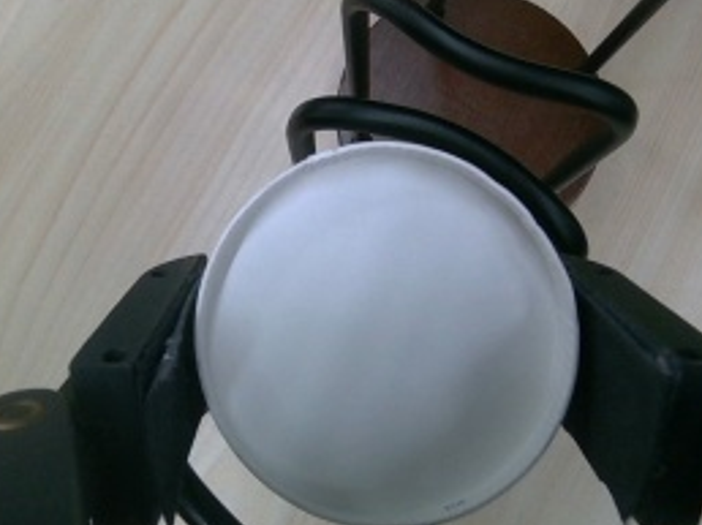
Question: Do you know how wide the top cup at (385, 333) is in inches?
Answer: 2.0 in.

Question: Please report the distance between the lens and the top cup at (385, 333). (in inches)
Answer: 3.2 in.

